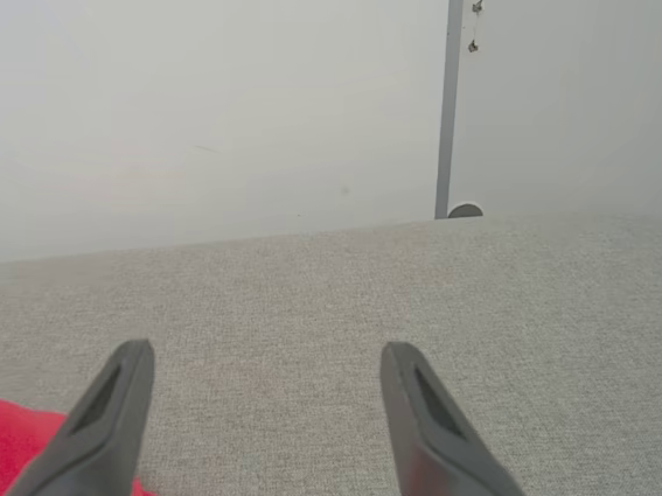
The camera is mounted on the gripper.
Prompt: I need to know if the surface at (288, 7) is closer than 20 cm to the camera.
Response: no

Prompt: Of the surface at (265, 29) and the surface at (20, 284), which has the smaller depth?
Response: the surface at (20, 284)

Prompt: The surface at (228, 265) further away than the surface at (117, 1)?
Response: no

